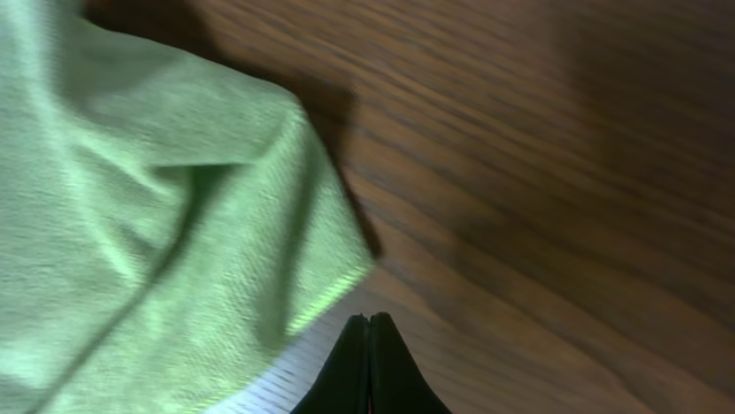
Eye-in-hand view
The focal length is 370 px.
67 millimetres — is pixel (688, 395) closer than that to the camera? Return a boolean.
false
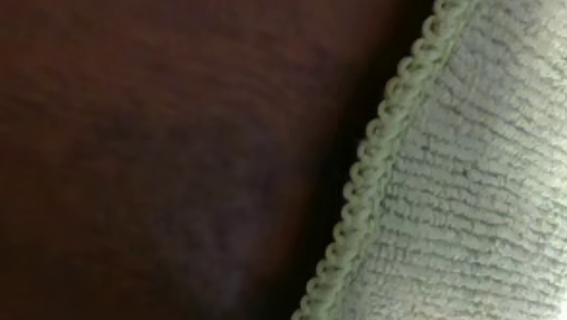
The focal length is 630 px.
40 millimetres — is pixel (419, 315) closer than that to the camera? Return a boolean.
false
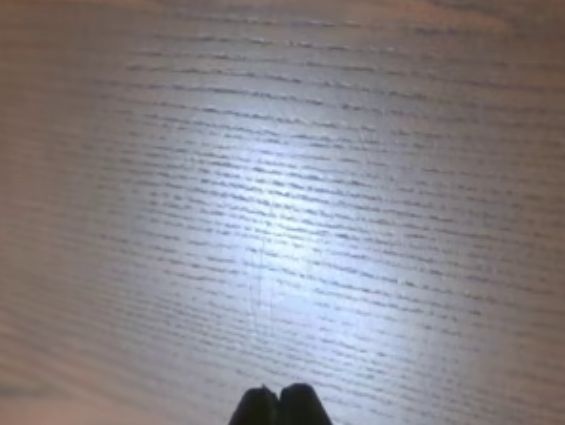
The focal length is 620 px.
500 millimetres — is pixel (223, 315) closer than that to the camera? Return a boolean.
true
